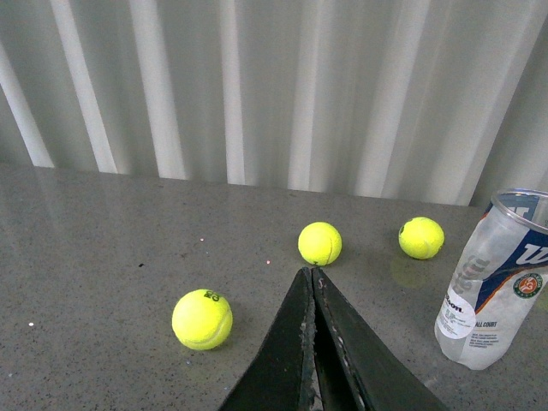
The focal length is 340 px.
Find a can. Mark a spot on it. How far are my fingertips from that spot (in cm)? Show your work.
Where the fingertips would meet: at (303, 282), depth ≈ 10.2 cm
Can: at (499, 278), depth ≈ 33.4 cm
Forward = object depth - fingertip depth = 33.4 - 10.2 = 23.2 cm
Right of the fingertips ≈ 21.4 cm
Down from the fingertips ≈ 4.6 cm
Straight-line distance = sqrt(forward^2 + right^2 + down^2) = sqrt(23.2^2 + 21.4^2 + 4.6^2) = 31.9 cm
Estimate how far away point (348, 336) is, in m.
0.070
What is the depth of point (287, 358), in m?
0.065
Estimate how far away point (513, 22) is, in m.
0.542
